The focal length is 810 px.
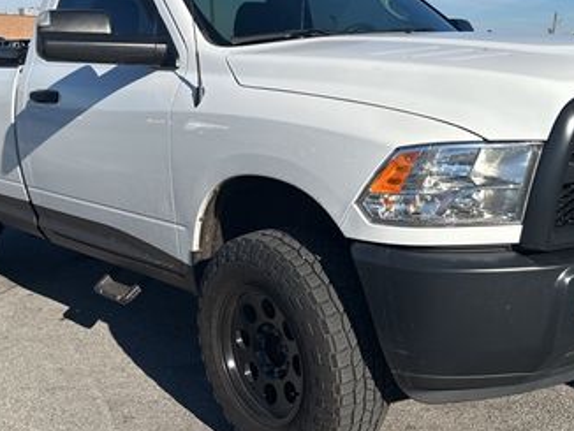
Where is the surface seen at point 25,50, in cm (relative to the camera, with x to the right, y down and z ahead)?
(-147, -94, 462)

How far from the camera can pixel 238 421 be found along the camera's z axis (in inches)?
123

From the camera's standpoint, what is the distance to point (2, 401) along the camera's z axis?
371cm

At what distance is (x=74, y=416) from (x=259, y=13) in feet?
6.39

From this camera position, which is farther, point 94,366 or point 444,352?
point 94,366

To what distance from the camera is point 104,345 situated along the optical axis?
4408 millimetres

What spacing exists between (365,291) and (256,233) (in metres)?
0.60

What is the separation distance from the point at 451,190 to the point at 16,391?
7.96ft

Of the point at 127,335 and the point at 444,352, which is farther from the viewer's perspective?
the point at 127,335

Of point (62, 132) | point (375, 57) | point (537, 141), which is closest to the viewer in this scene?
point (537, 141)

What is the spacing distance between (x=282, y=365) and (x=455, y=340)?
818 millimetres

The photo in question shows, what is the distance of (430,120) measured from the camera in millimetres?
2430

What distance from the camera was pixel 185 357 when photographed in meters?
4.22

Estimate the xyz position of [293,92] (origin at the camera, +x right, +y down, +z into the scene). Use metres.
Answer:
(0.02, -0.43, 2.81)

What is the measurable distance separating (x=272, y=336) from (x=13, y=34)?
6352 cm

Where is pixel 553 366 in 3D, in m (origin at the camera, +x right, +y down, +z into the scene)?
(0.84, 0.48, 2.52)

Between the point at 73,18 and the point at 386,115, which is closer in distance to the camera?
the point at 386,115

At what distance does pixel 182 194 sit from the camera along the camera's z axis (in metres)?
3.28

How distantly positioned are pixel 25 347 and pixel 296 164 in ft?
7.81

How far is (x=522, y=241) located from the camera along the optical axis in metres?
2.39

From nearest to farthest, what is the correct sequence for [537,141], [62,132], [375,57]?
[537,141]
[375,57]
[62,132]

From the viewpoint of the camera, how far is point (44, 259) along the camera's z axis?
6.37m

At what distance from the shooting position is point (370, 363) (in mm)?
2746
